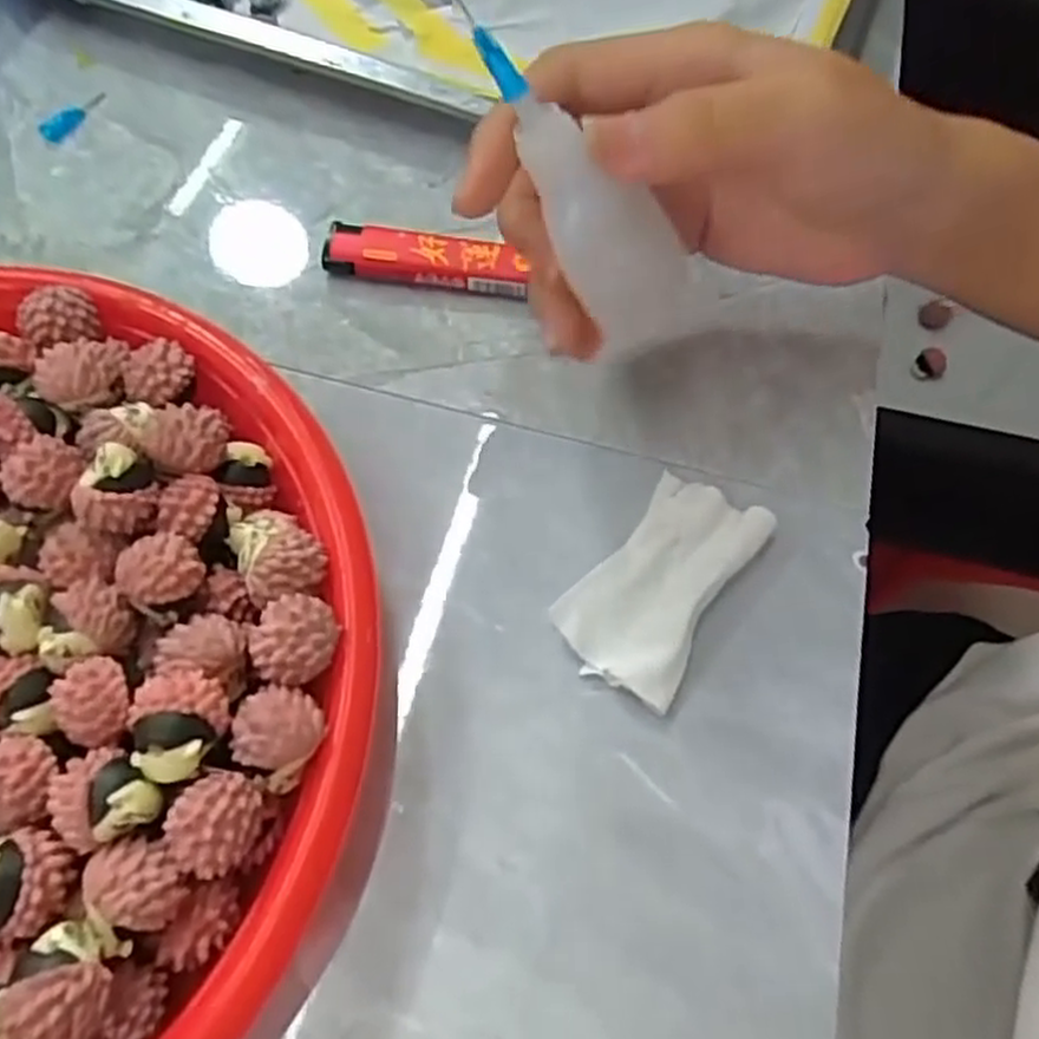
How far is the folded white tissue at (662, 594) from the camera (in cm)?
24.0
